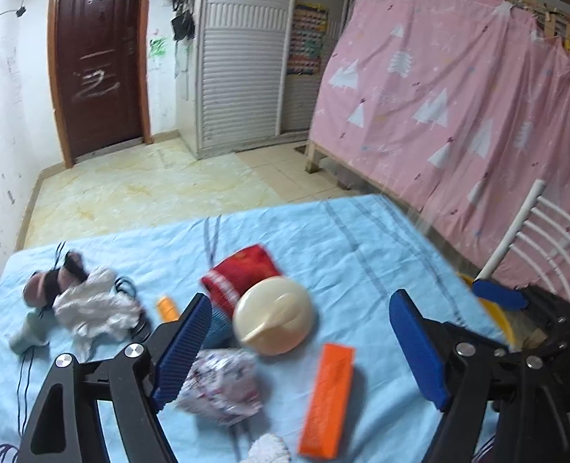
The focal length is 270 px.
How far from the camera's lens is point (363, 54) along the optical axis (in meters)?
1.33

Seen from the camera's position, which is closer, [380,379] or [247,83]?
[380,379]

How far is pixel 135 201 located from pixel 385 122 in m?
1.62

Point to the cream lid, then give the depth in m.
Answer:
(274, 315), 0.194 m

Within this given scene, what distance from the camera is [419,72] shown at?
3.708 feet

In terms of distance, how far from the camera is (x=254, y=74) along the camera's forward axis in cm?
182.7

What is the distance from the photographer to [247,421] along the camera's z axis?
0.16 meters

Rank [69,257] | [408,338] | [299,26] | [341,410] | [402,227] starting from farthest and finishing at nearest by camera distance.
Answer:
[299,26], [402,227], [69,257], [341,410], [408,338]

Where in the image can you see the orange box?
(326,400)

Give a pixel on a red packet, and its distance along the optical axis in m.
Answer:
[241,275], 0.233 m

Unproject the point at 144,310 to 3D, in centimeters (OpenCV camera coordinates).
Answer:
(-12.7, 7.1, 21.2)

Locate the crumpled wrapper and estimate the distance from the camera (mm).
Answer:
(222,383), 157 mm

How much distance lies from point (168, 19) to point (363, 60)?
65.57 inches

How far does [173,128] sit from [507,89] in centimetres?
262.4

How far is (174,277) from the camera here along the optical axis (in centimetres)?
25.4

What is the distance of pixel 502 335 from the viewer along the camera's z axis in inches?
8.67

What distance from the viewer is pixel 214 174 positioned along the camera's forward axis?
1881mm

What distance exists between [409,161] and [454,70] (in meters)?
0.58

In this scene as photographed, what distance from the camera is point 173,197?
5.318 ft

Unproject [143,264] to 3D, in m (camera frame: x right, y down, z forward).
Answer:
(-0.153, 0.036, 0.260)

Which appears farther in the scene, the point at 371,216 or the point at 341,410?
the point at 371,216
